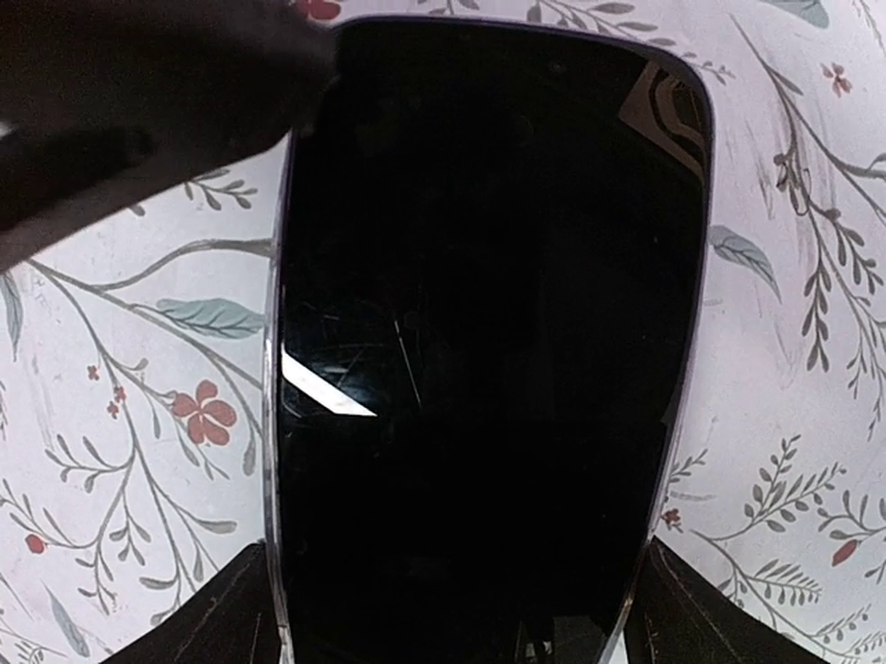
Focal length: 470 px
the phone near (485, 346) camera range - 8.8 centimeters
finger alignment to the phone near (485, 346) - 0.6 centimeters right / 4.7 centimeters up
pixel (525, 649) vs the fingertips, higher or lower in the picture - lower
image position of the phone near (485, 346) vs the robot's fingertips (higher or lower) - higher
